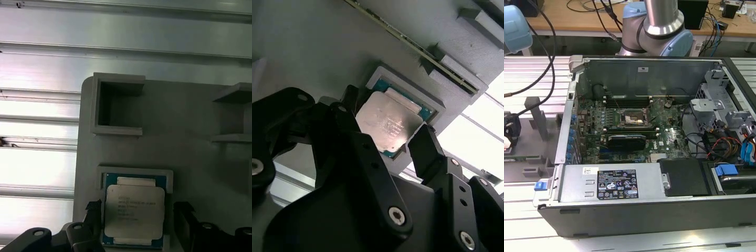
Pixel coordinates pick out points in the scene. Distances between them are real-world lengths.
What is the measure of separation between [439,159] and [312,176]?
13.5 cm

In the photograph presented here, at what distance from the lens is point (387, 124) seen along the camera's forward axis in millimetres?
152

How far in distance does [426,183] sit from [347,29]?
0.106 m

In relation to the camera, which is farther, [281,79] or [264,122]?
[281,79]

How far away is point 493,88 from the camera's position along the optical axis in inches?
6.21

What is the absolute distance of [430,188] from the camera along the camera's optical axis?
9.4 centimetres

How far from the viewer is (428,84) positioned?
0.149m

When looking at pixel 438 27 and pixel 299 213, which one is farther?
pixel 438 27

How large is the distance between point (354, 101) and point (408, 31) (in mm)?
56

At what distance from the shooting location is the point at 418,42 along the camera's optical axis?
0.134 m

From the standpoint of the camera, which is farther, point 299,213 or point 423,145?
point 423,145

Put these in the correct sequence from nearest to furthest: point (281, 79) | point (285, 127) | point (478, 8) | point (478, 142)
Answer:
point (285, 127) < point (478, 8) < point (281, 79) < point (478, 142)

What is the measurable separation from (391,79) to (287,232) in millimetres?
107

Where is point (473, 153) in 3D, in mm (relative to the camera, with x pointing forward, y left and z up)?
(191, -88, -25)

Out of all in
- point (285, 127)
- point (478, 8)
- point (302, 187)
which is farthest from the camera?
point (302, 187)

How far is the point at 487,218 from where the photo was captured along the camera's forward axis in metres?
0.094

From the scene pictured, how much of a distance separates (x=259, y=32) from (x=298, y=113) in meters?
0.079

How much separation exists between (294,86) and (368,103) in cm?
5.8

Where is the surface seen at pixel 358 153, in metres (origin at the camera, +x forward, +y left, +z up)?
(0.080, 0.008, -0.011)

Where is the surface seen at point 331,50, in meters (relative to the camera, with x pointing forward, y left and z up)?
(0.138, 0.031, 0.051)

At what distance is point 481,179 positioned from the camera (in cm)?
11.1

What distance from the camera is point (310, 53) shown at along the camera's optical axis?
0.140 m

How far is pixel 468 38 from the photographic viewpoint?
0.131 metres
